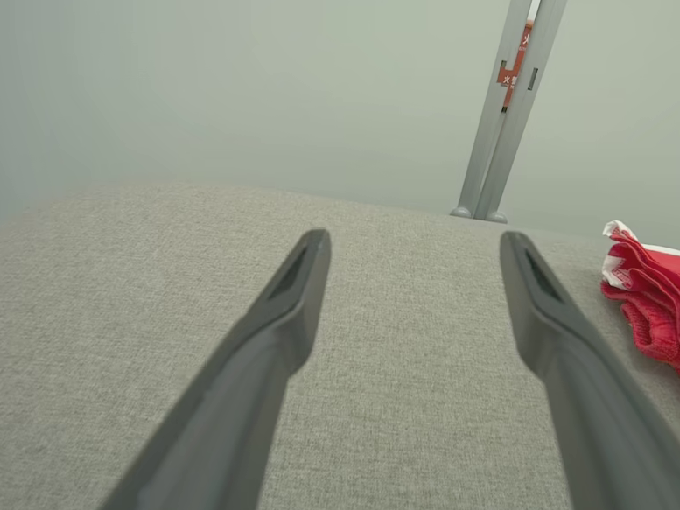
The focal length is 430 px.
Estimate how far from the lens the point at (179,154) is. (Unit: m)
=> roughly 0.769 metres
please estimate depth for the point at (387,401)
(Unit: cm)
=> roughly 24.3 centimetres
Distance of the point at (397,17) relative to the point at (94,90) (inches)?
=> roughly 19.8 inches
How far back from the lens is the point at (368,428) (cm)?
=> roughly 23.0 centimetres
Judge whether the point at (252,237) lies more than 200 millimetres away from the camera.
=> yep
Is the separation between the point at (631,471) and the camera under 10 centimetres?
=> yep
